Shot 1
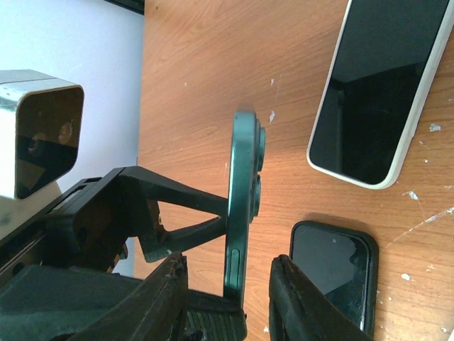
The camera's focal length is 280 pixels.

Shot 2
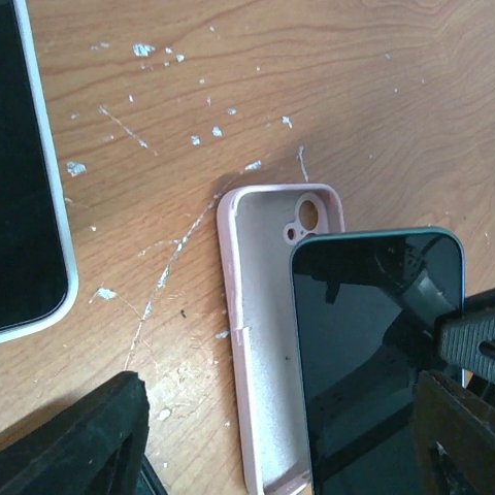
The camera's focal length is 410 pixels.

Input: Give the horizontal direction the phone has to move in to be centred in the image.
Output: Left
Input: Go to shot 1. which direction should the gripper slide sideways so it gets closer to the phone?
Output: Right
